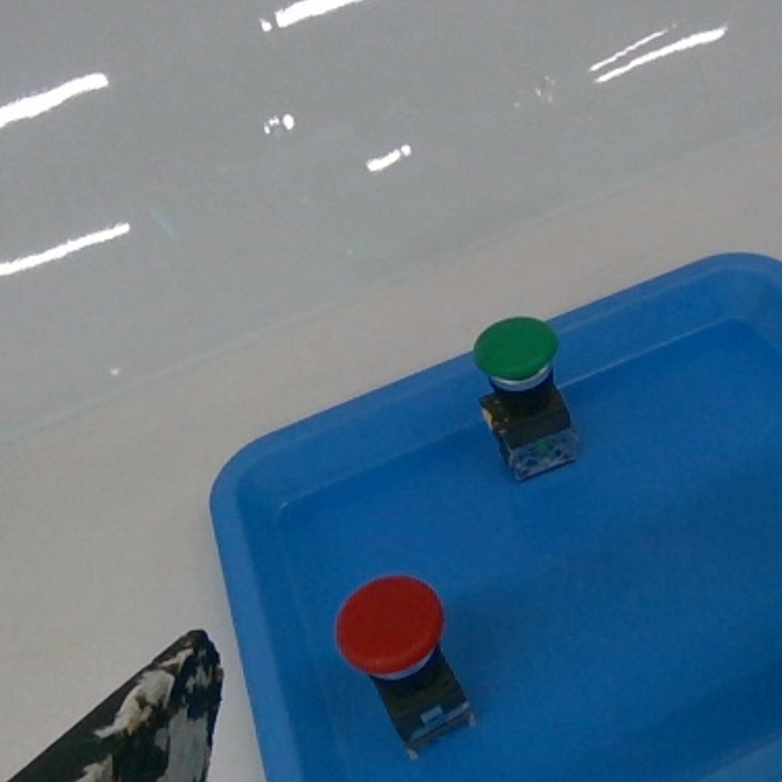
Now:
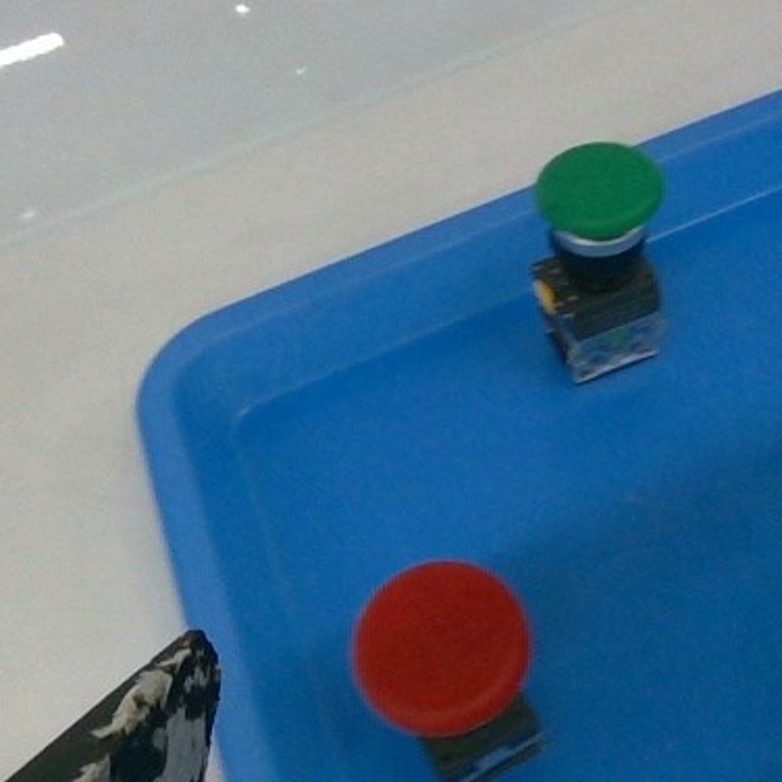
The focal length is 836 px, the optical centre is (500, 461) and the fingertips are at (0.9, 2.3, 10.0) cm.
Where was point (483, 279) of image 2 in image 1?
[455, 410]
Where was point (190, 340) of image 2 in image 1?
[247, 455]
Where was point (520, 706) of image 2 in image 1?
[449, 675]
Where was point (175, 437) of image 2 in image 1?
[236, 523]
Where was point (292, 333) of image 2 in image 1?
[318, 449]
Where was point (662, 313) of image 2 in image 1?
[573, 428]
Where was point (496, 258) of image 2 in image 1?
[463, 395]
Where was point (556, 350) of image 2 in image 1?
[503, 457]
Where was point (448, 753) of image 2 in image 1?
[400, 707]
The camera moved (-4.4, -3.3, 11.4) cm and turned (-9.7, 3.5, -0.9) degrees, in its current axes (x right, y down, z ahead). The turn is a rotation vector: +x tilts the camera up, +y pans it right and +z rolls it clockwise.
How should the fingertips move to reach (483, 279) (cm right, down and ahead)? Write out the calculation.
Match in image 1: (455, 410)
Lens distortion: small
Without the rotation = (455, 410) rotated by (9.7, -3.5, 0.9) degrees = (404, 263)
Parallax in x = 404 − 483 = -79 px
Pixels from centre = 404 − 500 = -96 px
Depth = (focal length × move right − pixels from centre × move ahead) ÷ parallax = (836 × (-4.4) − (-96) × 11.4) ÷ (-79) = (-3678.4 − (-1094.4)) ÷ (-79) = -2584 ÷ (-79) = 32.7 cm
Right of the camera = (x − centre x) × depth ÷ focal length = (483 − 500) × 32.7 ÷ 836 = -0.7 cm
Down from the camera = (y − centre y) × depth ÷ focal length = (279 − 461) × 32.7 ÷ 836 = -7.1 cm
From the fingertips = (right, down, depth) − fingertips = (-0.7, -7.1, 32.7) − (0.9, 2.3, 10.0) = (-1.6, -9.4, 22.7) cm
Would closing now pinch that exact spot? no
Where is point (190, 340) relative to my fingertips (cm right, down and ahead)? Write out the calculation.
Match in image 1: (247, 455)
Lens distortion: small
Without the rotation = (247, 455) rotated by (9.7, -3.5, 0.9) degrees = (187, 306)
Parallax in y = 306 − 340 = -34 px
Pixels from centre = 306 − 461 = -155 px
Depth = (focal length × move down − pixels from centre × move ahead) ÷ parallax = (836 × (-3.3) − (-155) × 11.4) ÷ (-34) = (-2758.8 − (-1767)) ÷ (-34) = -991.8 ÷ (-34) = 29.2 cm
Right of the camera = (x − centre x) × depth ÷ focal length = (190 − 500) × 29.2 ÷ 836 = -10.8 cm
Down from the camera = (y − centre y) × depth ÷ focal length = (340 − 461) × 29.2 ÷ 836 = -4.2 cm
From the fingertips = (right, down, depth) − fingertips = (-10.8, -4.2, 29.2) − (0.9, 2.3, 10.0) = (-11.7, -6.5, 19.2) cm
Would closing now pinch that exact spot? no
